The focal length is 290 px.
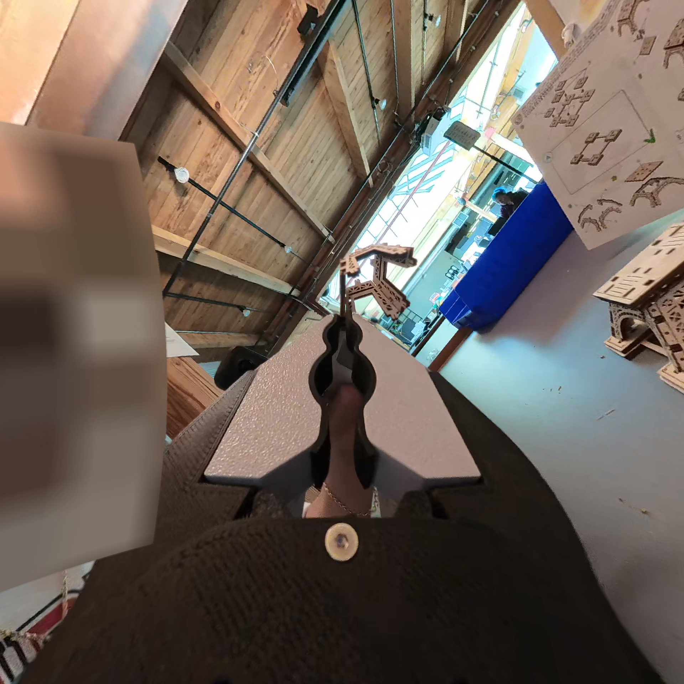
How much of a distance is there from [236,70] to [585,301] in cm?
341.7

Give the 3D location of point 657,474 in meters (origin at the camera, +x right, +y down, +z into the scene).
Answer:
(0.122, 0.051, 0.111)

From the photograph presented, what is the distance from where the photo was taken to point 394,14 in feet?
11.54

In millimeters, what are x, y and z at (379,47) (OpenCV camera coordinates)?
(483, -3784, 3688)

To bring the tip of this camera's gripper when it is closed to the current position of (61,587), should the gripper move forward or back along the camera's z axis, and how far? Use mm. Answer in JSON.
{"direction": "forward", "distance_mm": 85}

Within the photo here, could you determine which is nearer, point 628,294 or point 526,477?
point 526,477

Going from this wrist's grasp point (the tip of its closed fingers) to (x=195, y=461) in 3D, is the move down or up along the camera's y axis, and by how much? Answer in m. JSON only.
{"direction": "down", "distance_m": 0.042}

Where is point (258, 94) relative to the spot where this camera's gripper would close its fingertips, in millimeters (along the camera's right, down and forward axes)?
(-808, -2393, 2635)

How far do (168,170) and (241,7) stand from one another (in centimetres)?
136.1

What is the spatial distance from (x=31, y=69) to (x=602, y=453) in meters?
2.28

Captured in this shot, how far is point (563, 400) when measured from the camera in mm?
196

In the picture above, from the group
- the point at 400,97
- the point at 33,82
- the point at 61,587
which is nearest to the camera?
the point at 61,587

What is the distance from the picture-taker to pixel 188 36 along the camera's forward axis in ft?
6.88

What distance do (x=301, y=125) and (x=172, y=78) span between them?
162.8cm

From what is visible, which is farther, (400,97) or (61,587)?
(400,97)

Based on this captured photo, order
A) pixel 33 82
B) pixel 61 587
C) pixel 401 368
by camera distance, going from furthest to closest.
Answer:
pixel 33 82 > pixel 61 587 > pixel 401 368

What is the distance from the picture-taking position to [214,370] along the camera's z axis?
14.848 ft

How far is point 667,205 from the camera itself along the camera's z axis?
23.3cm

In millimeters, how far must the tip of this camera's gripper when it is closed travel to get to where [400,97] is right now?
6074

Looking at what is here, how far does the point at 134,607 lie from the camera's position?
42mm

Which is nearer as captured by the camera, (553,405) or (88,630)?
(88,630)

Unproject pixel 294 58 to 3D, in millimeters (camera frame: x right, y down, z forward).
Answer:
(-472, -2814, 2849)

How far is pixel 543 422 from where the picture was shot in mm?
198

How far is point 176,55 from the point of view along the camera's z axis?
1882mm

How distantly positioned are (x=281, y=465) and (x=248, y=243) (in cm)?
440.8

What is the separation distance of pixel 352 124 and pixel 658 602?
4.70m

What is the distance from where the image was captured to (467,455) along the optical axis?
68mm
